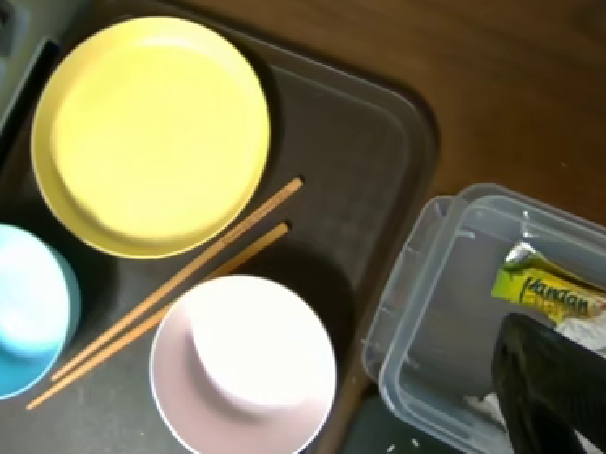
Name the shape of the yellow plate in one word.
Round
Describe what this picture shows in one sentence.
A dark tray holds a yellow plate, a blue bowl, a pale pink bowl and a pair of wooden chopsticks, next to a clear plastic container with a yellow-green wrapped packet inside, on a dark wooden surface.
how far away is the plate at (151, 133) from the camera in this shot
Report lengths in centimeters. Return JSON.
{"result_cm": 41.8}
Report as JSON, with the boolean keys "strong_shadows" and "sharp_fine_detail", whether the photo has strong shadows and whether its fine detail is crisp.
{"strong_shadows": true, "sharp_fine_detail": false}
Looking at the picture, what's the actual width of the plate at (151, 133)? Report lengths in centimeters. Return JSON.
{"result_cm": 19.1}
